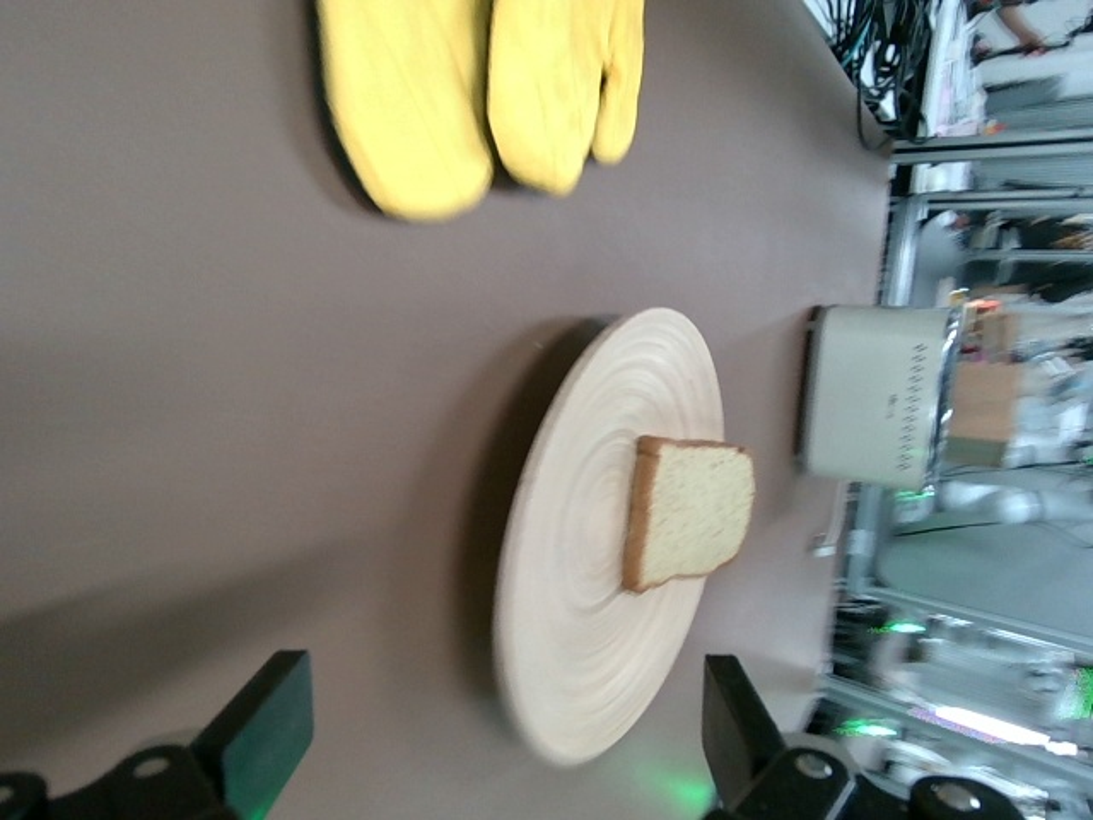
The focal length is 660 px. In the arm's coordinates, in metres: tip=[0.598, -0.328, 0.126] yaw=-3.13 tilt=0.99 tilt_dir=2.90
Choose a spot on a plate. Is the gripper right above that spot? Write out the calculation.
Plate: at (590, 564)
Spot straight below the gripper: (225, 540)
Gap right in the picture ≈ 0.206 m
Gap up in the picture ≈ -0.099 m
Picture right, in the arm's axes = (cos(yaw), sin(yaw)) = (cos(-3.13), sin(-3.13)) = (-1.000, -0.012)
Picture up, in the arm's axes = (-sin(yaw), cos(yaw)) = (0.012, -1.000)
Move = gap right × picture right + gap up × picture up = 0.206 × (-1.000, -0.012) + (-0.099) × (0.012, -1.000) = (-0.207, 0.097) m
Goal = tip + move = (0.598, -0.328) + (-0.207, 0.097) = (0.391, -0.231) m
Distance to move = √((-0.207)² + 0.097²) = 0.229 m
Lined up (within 0.02 m)? 0.229 ≥ 0.02, so no
